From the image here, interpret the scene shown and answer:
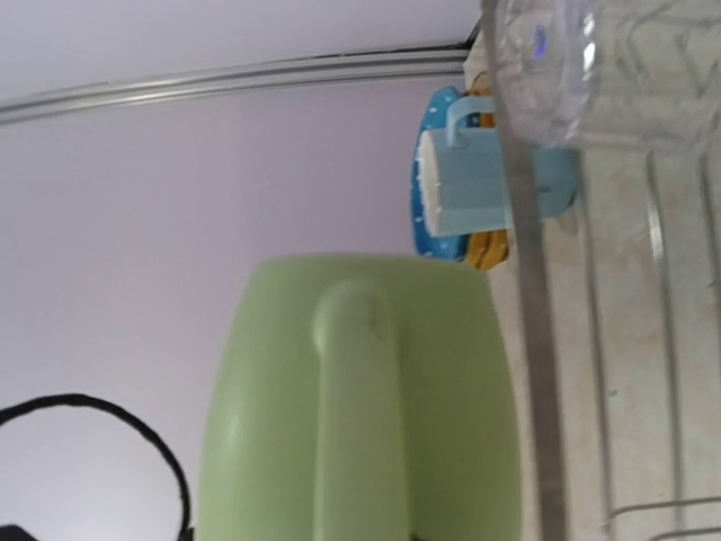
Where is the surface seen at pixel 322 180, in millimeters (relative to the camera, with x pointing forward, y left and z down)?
(788, 45, -124)

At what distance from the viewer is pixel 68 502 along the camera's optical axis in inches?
29.68

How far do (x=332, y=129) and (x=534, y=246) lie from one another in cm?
60.4

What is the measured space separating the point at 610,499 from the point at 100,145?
0.771 m

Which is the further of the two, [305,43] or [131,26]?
[305,43]

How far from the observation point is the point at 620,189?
35.2cm

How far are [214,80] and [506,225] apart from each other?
1.706ft

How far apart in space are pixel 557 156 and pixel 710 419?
222 millimetres

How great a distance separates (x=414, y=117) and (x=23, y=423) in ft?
2.369

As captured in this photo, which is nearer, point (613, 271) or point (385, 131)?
point (613, 271)

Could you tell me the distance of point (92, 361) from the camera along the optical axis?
0.767 m

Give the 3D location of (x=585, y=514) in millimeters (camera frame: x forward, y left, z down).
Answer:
(448, -196, 207)

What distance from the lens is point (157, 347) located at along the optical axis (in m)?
0.770

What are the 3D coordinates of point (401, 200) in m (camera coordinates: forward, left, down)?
(0.789, -0.064, -0.098)

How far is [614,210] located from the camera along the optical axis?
1.193 feet

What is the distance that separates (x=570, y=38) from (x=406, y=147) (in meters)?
0.650

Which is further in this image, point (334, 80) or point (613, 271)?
point (334, 80)

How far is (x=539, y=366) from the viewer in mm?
224

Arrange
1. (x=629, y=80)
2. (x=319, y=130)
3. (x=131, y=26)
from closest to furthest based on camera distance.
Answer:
(x=629, y=80) → (x=131, y=26) → (x=319, y=130)

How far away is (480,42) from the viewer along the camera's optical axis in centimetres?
64.5

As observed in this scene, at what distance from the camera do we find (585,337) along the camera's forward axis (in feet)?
1.422

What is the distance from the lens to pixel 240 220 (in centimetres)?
78.2

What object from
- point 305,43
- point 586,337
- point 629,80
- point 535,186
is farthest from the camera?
point 305,43
